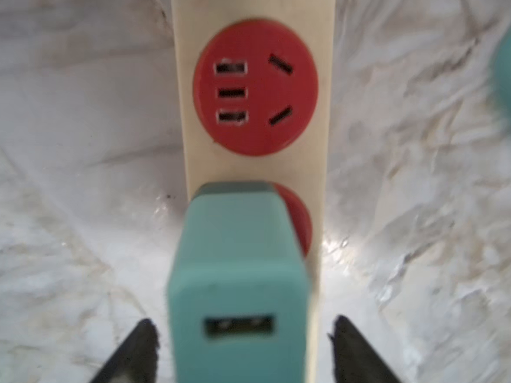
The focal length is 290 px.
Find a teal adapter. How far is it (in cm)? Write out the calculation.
Pixel: (239, 285)
Edges: (168, 299), (308, 299)
Size in pixels = 308 − 168 = 140 px
Physical size ≈ 2.4 cm
Distance = focal length × physical size ÷ size in pixels = 290 × 2.4 ÷ 140 = 5.0 cm
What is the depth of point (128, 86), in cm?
10.9
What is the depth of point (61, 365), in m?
0.144
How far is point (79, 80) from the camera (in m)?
0.108
